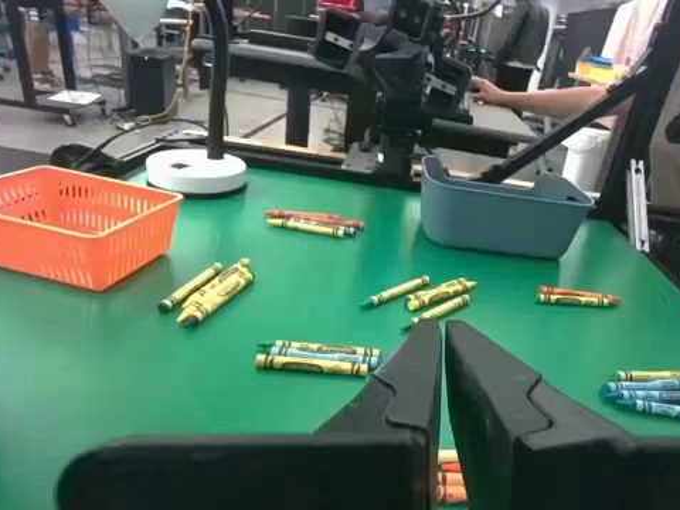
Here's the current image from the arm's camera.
- Which half, bottom or top, does the orange basket at column 78, row 240 occupy after the frame is given a three-quarter turn clockwise? Format: JSON
- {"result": "bottom"}
- Suppose the yellow crayon at column 210, row 274 and the blue crayon at column 676, row 411 trade spots. Would the yellow crayon at column 210, row 274 then be the one farther right in the image? Format: JSON
- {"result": "yes"}
- To wedge a folded napkin into the gap between the yellow crayon at column 210, row 274 and the blue crayon at column 676, row 411, which side of the yellow crayon at column 210, row 274 should it go against, from the camera's view: right or left? Format: JSON
- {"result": "right"}
- Treating the picture as a map oriented with north at the top, which is further south: the yellow crayon at column 210, row 274 or the blue crayon at column 676, row 411? Format: JSON
- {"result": "the blue crayon"}
- Viewing this photo on a small screen that starts at the top and scrolls down, which of the blue crayon at column 676, row 411 or the yellow crayon at column 210, row 274 comes into view first? Format: JSON
- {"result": "the yellow crayon"}
